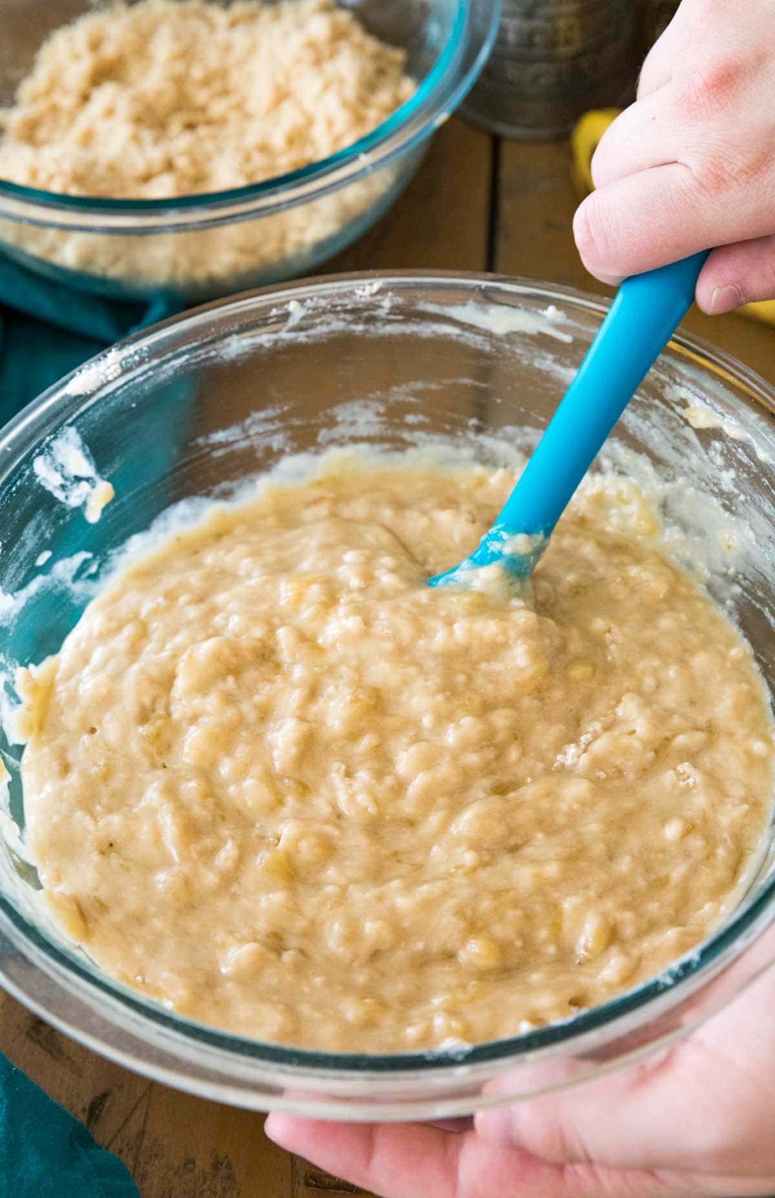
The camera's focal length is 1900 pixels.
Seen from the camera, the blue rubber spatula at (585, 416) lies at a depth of 58 centimetres.
